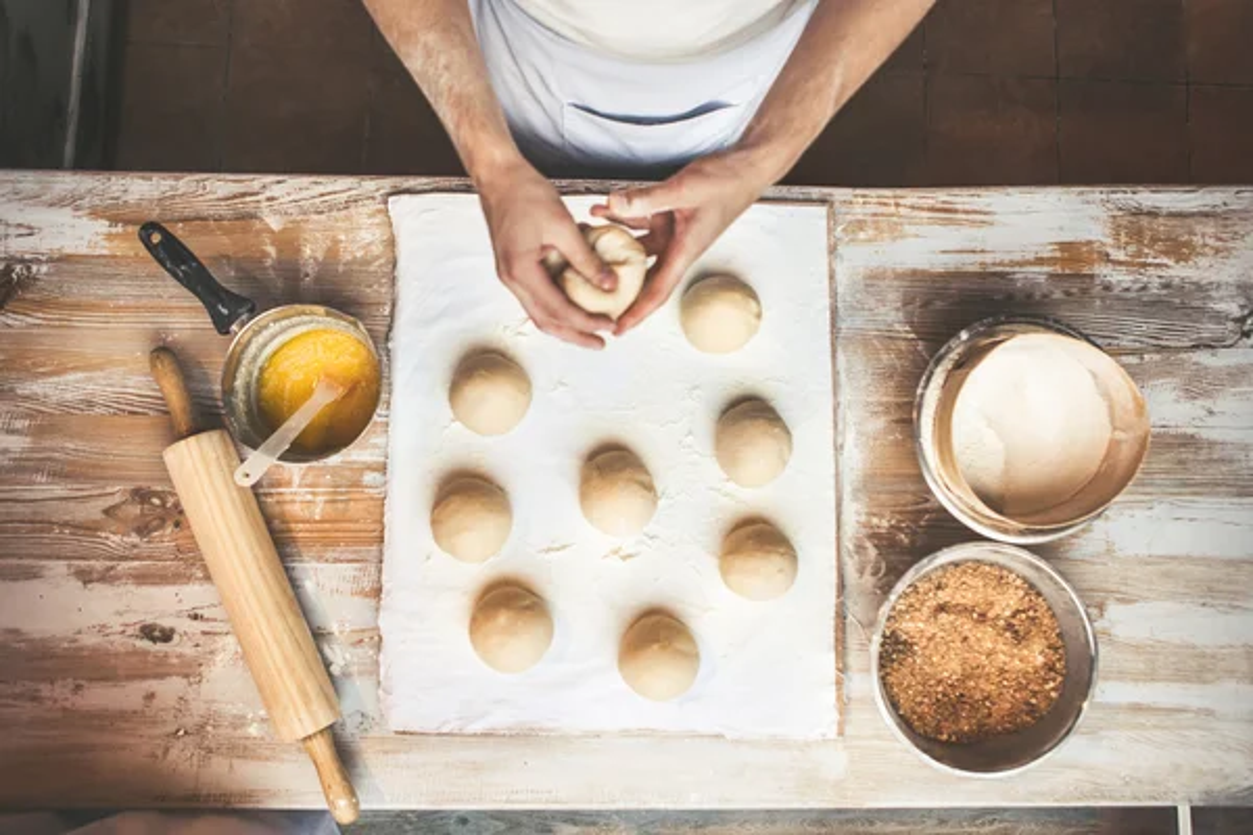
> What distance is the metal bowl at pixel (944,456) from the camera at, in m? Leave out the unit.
1.101
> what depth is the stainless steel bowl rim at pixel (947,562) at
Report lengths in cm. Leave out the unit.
111.3
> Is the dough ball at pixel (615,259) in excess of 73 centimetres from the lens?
Yes.
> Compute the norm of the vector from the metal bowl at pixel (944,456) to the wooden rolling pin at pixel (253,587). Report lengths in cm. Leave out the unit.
72.0
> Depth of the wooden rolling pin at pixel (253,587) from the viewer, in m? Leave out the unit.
1.097
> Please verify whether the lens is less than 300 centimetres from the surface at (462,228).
Yes.
